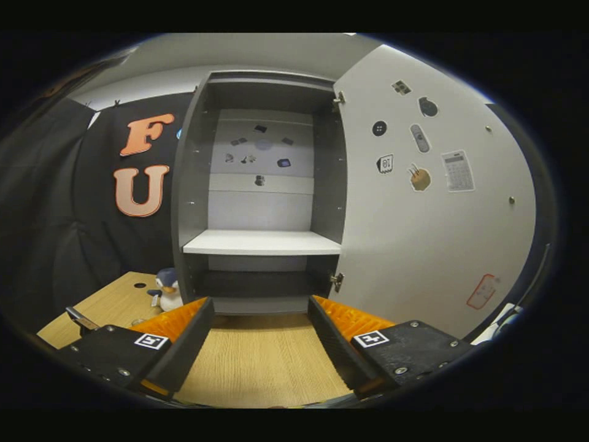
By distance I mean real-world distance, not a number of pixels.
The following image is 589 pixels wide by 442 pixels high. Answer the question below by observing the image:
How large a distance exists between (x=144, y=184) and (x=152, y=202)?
5.07 inches

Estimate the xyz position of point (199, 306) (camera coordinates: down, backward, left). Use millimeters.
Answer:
(72, -117, 66)

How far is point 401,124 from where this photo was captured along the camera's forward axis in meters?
0.26

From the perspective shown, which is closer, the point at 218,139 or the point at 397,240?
the point at 397,240

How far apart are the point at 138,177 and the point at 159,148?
0.21 m

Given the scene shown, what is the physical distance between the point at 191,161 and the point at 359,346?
20.64 inches

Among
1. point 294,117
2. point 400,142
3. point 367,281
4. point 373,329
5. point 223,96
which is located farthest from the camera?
point 294,117

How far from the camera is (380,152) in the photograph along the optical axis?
0.34 metres

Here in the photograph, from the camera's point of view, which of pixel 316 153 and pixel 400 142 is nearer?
pixel 400 142

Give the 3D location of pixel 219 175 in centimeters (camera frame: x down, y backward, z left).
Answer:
(-20.4, -70.6, 28.9)

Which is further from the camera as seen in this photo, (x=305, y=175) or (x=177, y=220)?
(x=305, y=175)

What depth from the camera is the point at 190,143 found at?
1.296 feet

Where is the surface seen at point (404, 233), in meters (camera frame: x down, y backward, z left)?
(0.021, -0.279, -0.179)

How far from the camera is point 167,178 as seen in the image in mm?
828

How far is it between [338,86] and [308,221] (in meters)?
0.60

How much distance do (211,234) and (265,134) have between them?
1.697 feet

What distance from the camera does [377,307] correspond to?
0.32 meters

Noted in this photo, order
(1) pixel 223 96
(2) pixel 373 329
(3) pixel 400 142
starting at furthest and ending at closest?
(1) pixel 223 96 > (3) pixel 400 142 > (2) pixel 373 329

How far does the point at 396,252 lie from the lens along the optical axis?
294 mm

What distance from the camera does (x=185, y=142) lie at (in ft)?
1.18

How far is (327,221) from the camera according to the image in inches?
25.07

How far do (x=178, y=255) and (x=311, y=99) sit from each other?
0.75 metres

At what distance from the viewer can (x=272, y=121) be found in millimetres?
749
